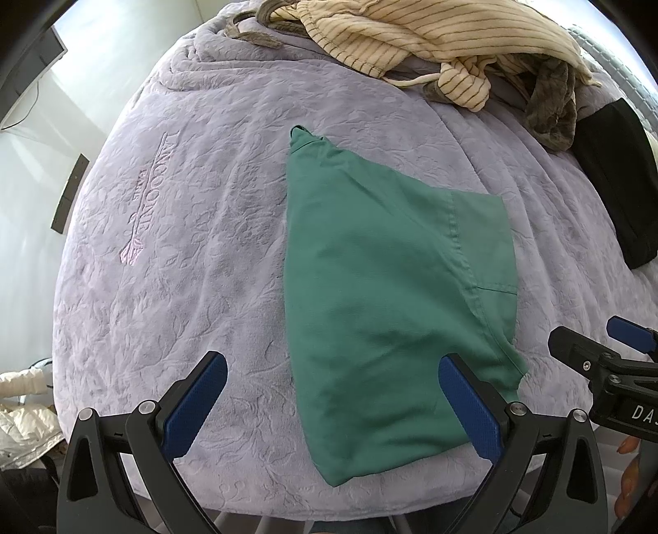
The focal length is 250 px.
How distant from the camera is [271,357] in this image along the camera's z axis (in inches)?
10.16

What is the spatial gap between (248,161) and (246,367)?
0.28 m

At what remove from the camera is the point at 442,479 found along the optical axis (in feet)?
0.68

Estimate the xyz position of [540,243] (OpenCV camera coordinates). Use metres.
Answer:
(0.348, -0.059, 0.308)

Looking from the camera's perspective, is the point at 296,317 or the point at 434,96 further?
the point at 434,96

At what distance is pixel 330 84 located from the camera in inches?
15.01

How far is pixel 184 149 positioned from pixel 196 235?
0.606 feet

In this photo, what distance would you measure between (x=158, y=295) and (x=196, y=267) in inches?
2.75

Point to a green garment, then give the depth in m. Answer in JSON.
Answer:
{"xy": [382, 296], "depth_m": 0.225}

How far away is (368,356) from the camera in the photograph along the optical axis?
0.21m

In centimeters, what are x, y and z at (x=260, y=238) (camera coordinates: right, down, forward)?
(-8.5, -5.1, 30.5)

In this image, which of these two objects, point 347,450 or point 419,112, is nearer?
point 347,450

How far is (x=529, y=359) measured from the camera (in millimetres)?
253

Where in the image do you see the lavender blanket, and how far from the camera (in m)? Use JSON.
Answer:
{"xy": [197, 255], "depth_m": 0.296}

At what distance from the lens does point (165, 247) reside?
0.982 feet

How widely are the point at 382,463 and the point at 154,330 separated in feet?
1.00

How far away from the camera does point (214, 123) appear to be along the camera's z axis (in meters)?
0.36

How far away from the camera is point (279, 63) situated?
41.9 centimetres

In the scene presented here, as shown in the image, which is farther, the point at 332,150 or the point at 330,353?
the point at 332,150
